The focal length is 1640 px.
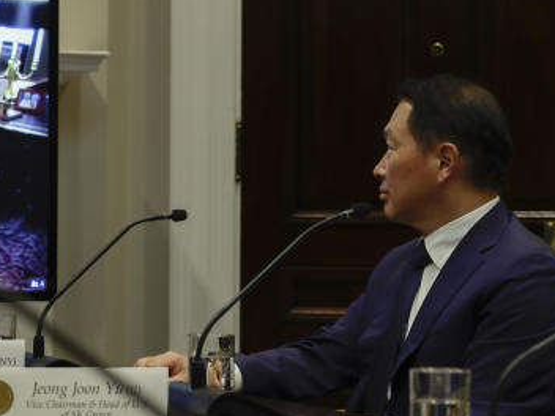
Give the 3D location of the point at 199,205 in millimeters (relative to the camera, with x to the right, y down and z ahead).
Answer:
(-232, -7, 4876)

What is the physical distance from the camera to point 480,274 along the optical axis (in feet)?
10.8

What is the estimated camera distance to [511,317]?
322 centimetres

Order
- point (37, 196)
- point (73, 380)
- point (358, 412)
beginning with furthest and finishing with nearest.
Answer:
point (37, 196)
point (358, 412)
point (73, 380)

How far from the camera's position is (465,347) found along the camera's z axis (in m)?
3.26

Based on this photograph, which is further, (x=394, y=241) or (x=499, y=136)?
(x=394, y=241)

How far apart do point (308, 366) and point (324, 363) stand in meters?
0.04

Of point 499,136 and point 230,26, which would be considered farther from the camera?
point 230,26

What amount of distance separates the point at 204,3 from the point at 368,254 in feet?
2.93

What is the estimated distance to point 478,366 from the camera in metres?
3.22

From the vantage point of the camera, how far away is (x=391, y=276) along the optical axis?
358 centimetres

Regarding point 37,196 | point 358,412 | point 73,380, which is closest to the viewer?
point 73,380

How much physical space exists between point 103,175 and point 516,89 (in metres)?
1.24

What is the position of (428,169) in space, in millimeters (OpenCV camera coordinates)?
(317, -82, 3511)

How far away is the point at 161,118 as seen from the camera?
5033mm

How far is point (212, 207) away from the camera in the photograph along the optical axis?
488 cm

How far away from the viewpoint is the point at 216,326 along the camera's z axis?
489 cm

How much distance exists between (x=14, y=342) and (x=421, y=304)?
0.96 metres

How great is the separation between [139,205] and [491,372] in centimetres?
204

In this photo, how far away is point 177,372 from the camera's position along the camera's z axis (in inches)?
123

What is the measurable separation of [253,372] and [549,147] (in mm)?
1602

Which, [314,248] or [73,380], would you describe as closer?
[73,380]

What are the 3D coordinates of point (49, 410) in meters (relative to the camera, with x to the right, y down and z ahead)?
(-0.33, 0.29, 2.37)
